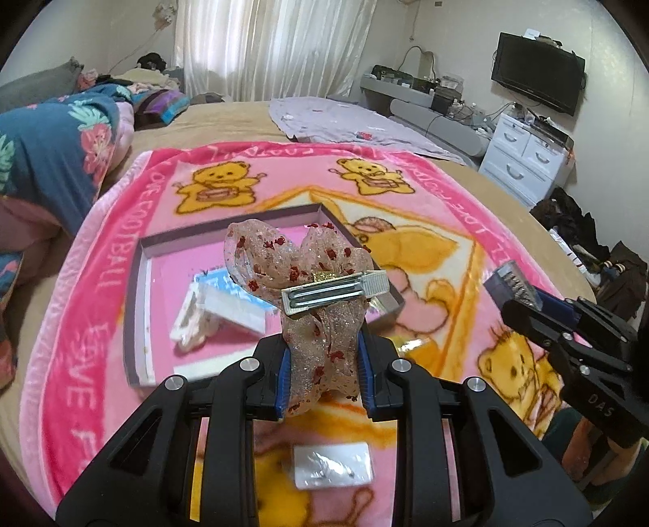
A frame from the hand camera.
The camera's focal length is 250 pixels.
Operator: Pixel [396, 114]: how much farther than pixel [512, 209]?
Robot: 142 centimetres.
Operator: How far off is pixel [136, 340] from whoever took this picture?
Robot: 21 centimetres.
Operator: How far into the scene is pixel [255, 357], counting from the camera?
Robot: 9 centimetres.
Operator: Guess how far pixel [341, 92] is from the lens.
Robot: 244 centimetres.
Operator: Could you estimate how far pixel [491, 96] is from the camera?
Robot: 139 centimetres.
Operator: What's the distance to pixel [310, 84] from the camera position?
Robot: 227 centimetres.
